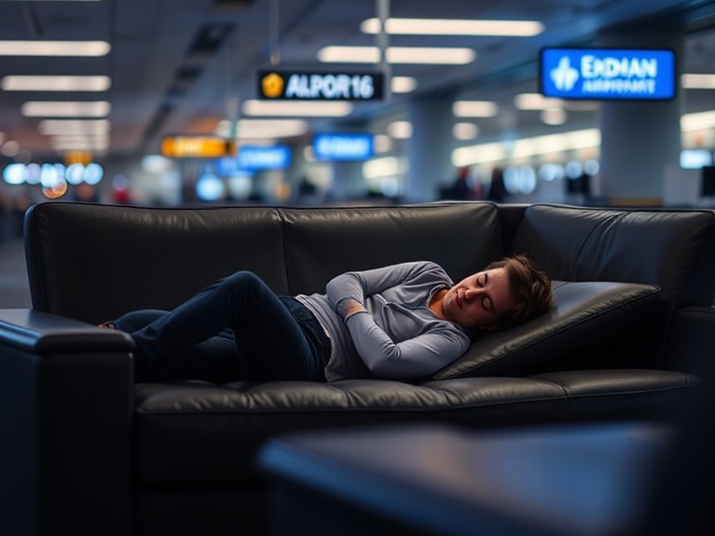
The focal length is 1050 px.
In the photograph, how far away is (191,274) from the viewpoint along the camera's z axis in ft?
10.3

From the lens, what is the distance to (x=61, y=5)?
10.4m

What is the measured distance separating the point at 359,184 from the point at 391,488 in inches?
994

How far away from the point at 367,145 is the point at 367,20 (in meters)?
9.51

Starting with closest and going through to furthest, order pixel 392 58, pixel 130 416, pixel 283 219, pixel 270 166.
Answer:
1. pixel 130 416
2. pixel 283 219
3. pixel 392 58
4. pixel 270 166

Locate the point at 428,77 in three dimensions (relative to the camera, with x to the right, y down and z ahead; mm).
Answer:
(1111, -2982, 16464)

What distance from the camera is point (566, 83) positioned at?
956cm

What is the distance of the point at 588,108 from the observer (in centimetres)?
2122

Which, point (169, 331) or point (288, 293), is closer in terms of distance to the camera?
point (169, 331)

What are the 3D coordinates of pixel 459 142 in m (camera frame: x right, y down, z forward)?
(2.98, -3.69, 30.78)

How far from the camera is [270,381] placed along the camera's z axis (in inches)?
103

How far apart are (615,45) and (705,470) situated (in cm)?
1184

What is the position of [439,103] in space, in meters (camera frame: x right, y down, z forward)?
(1.42, -2.87, 18.23)

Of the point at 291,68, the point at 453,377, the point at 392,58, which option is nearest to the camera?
the point at 453,377

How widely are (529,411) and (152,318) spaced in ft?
3.35

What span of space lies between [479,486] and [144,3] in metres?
10.6

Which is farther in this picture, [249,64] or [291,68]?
[249,64]

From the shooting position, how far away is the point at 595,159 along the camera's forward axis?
2756 cm

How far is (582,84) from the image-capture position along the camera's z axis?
957 centimetres

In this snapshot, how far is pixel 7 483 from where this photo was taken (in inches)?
91.1

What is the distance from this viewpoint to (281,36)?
13140mm

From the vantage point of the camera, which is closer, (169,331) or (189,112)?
(169,331)

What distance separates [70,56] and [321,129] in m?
12.2
